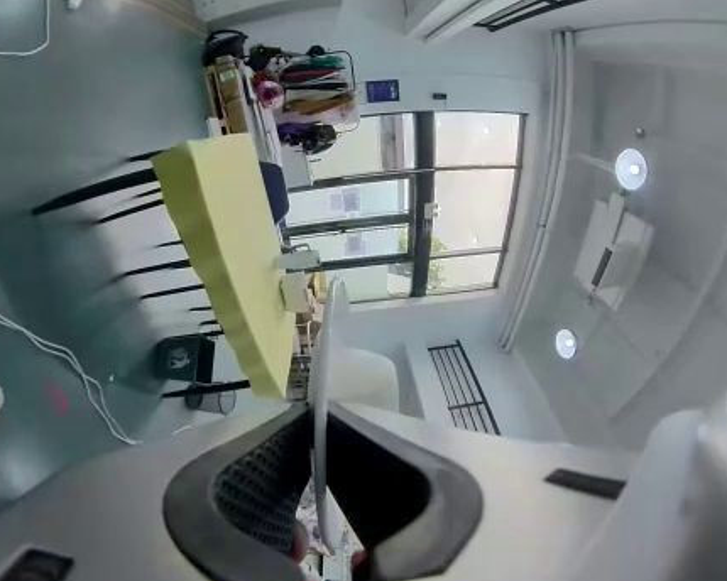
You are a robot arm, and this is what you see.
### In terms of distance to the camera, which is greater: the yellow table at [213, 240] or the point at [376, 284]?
I'd go with the point at [376, 284].

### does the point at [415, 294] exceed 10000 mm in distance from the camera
no

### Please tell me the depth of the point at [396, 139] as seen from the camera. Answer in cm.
I'd say 371.9 cm.

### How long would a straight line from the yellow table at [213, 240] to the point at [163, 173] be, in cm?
Best guess: 24.1 cm.

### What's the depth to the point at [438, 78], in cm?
Estimated at 302.1 cm.

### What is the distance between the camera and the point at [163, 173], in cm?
Depth: 51.3 cm.

